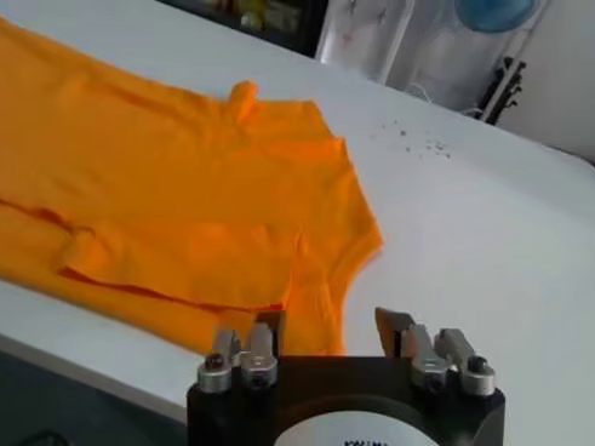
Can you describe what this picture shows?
A gripper is held open over a table where a piece of bright fabric lies loosely folded, with some items along the far edge.
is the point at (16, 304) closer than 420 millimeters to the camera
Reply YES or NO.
YES.
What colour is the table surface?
The table surface is white.
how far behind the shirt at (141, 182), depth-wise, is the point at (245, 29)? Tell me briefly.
Roughly 1313 millimeters farther from the camera.
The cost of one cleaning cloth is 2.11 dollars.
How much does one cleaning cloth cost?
One cleaning cloth costs 2.11 dollars.
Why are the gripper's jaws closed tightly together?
They aren't closed; the gripper's two jaws are apart with a gap between them.
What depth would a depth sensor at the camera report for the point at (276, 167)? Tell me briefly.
I'd estimate 430 millimeters.
